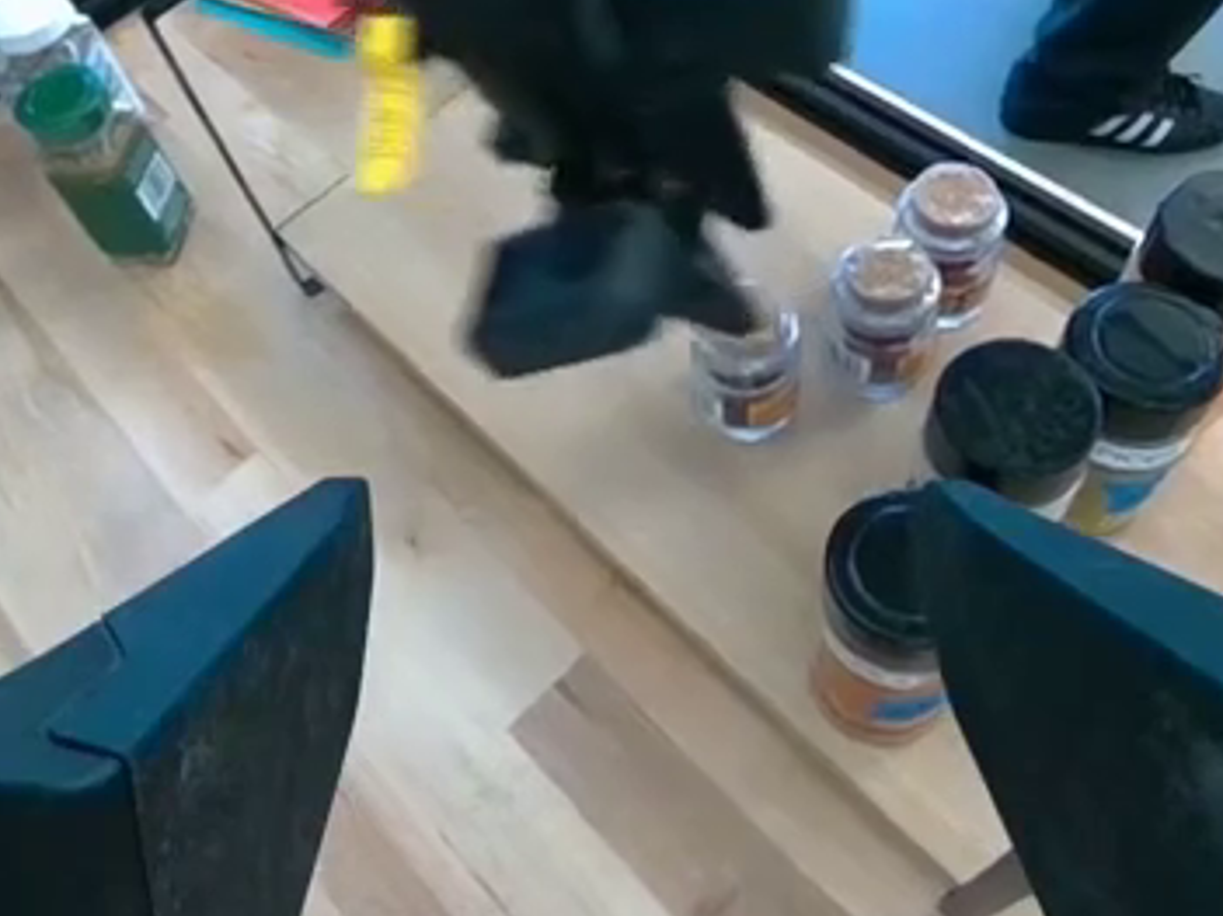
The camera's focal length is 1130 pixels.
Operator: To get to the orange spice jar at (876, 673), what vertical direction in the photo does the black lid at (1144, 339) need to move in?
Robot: down
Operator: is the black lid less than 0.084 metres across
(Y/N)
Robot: Y
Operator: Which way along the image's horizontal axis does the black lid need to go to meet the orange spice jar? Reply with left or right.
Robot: left
